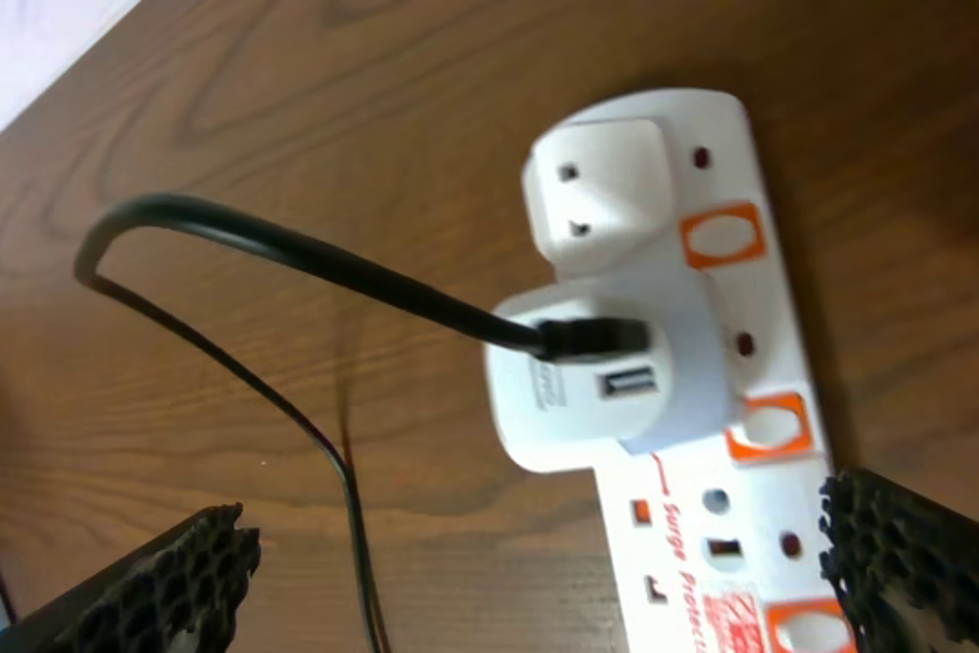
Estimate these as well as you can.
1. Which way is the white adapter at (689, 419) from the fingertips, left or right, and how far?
right by 4 cm
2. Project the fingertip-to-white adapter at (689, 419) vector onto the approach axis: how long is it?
5 cm
